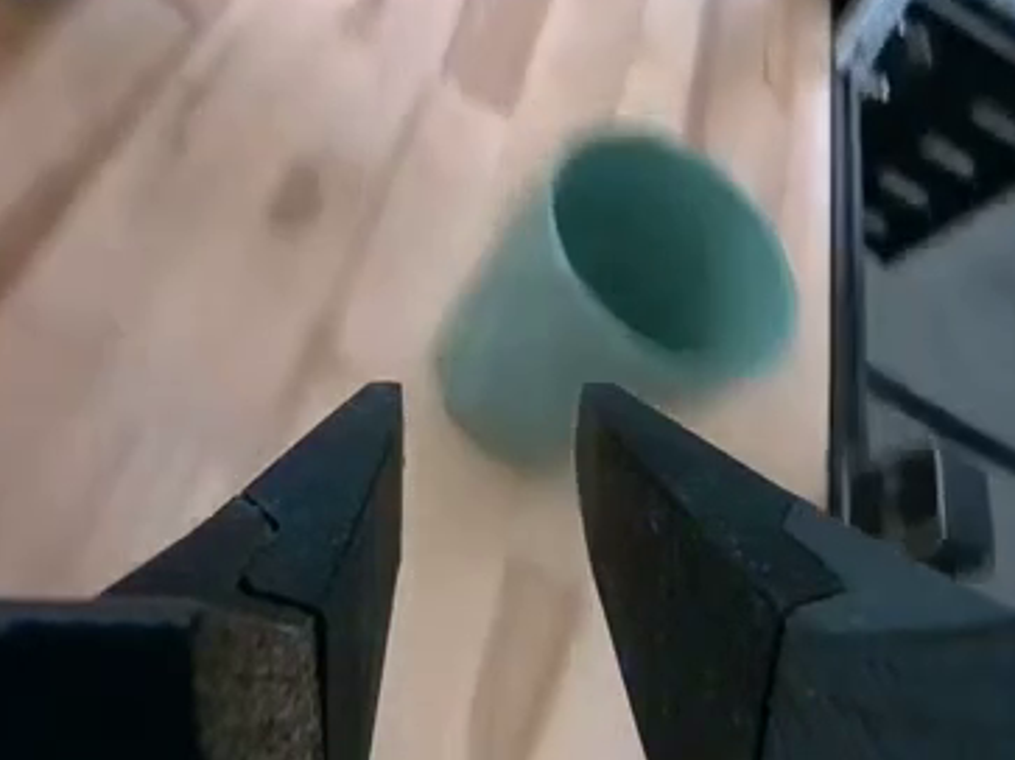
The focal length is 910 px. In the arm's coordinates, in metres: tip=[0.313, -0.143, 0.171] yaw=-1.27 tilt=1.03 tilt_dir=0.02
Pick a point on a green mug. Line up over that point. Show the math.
Green mug: pixel (627, 291)
Spot straight below the gripper: (184, 689)
Error right in the image ≈ 0.132 m
Error up in the image ≈ 0.137 m
Image right, in the arm's axes = (cos(yaw), sin(yaw)) = (cos(-1.27), sin(-1.27)) = (0.296, -0.955)
Image up, in the arm's axes = (-sin(yaw), cos(yaw)) = (0.955, 0.296)
Move = error right * image right + error up * image up = 0.132 * (0.296, -0.955) + 0.137 * (0.955, 0.296) = (0.170, -0.086) m
New position = tip + move = (0.313, -0.143) + (0.170, -0.086) = (0.483, -0.229) m
Length of the move = sqrt(0.170^2 + (-0.086)^2) = 0.191 m
Lined up before the move (within 0.02 m)? 0.191 >= 0.02, so no
